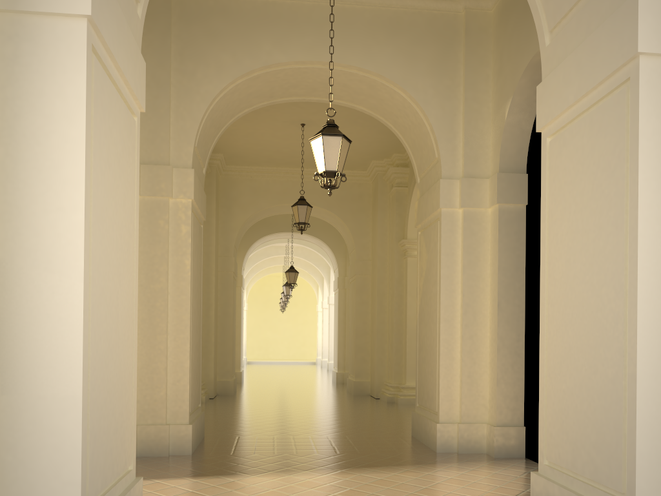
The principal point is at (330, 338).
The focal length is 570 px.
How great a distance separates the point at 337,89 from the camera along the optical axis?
8.99 meters

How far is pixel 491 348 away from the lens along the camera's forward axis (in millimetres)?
8173

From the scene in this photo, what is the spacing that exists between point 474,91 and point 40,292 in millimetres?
7020

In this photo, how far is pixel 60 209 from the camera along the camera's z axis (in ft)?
11.3

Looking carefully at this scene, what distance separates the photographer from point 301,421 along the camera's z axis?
1125 cm

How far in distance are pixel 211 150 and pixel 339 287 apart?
12.2 metres

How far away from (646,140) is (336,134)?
342cm

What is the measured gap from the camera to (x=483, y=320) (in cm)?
826

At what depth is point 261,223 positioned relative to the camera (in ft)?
68.7

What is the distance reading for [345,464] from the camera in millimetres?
7371

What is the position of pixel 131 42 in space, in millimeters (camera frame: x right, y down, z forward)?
(-1545, -2290, 4386)

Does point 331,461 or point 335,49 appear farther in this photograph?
point 335,49

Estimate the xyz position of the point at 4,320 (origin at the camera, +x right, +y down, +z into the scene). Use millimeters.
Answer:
(-1964, -106, 3402)

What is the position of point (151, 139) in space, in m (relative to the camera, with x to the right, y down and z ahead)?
(-2.47, -2.74, 7.78)

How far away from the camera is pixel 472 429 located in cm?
820

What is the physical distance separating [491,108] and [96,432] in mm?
7186

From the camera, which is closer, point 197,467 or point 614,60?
point 614,60

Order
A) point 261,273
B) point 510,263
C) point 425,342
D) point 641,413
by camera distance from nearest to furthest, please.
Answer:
point 641,413
point 510,263
point 425,342
point 261,273

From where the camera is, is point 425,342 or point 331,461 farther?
point 425,342

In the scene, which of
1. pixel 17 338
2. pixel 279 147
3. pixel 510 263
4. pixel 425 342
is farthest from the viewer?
pixel 279 147

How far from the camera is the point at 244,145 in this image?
47.6ft

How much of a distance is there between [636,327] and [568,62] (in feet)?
7.76

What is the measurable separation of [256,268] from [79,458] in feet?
101
